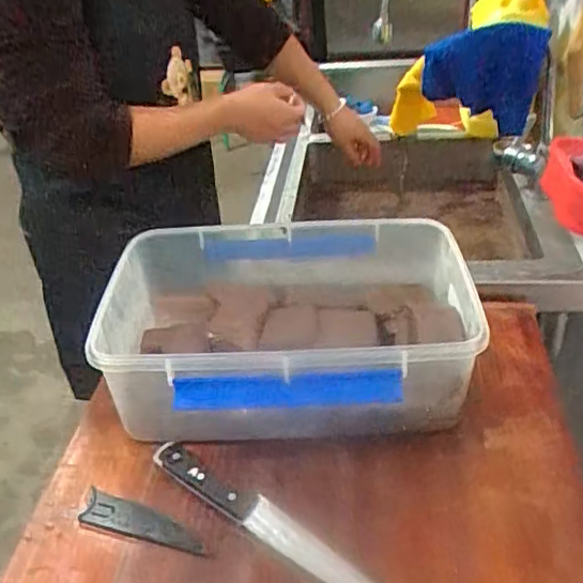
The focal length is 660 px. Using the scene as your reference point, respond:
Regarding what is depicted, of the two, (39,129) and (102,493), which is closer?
(102,493)

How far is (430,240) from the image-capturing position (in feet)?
2.88

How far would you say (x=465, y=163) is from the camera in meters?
1.32

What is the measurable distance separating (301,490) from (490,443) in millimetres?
217

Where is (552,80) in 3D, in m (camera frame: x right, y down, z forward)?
(0.418, -0.338, 1.048)

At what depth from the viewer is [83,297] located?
110.7 centimetres

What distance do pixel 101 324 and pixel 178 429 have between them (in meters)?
0.14

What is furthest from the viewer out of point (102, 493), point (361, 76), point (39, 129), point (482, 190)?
point (361, 76)

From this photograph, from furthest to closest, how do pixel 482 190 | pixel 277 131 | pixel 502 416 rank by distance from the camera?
pixel 482 190 → pixel 277 131 → pixel 502 416

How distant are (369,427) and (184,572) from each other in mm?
253

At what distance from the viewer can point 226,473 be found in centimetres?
71.3

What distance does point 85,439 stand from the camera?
0.76 metres

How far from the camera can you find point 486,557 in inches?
24.47

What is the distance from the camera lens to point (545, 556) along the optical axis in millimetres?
622

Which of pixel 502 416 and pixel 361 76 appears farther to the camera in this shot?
pixel 361 76

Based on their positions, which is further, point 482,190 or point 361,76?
point 361,76

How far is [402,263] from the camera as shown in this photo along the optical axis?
91.2 centimetres

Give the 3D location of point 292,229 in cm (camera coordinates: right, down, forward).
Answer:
(0.2, -8.2, 86.5)

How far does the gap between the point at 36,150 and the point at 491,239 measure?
0.82 metres

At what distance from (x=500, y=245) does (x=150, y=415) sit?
2.571ft

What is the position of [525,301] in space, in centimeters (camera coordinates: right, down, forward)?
(33.0, 1.4, 91.7)

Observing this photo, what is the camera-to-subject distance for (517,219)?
1216 millimetres

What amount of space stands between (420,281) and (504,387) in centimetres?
19.9
